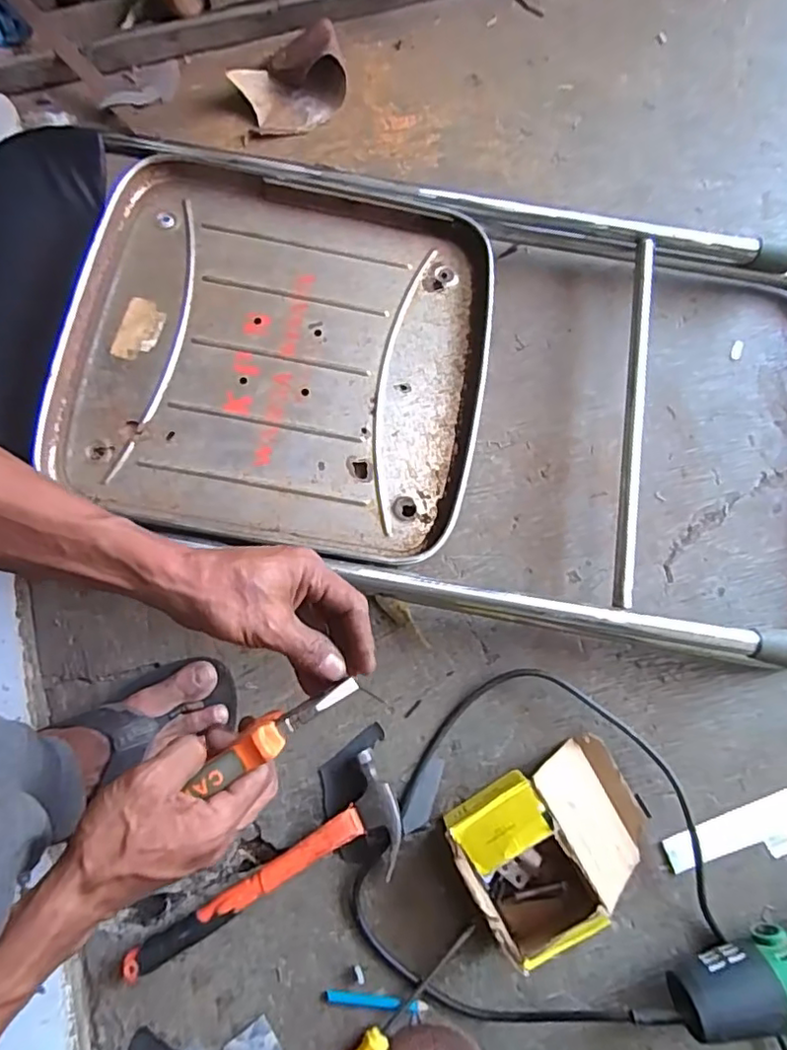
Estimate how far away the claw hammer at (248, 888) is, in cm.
51.0
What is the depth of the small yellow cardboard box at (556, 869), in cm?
48.6
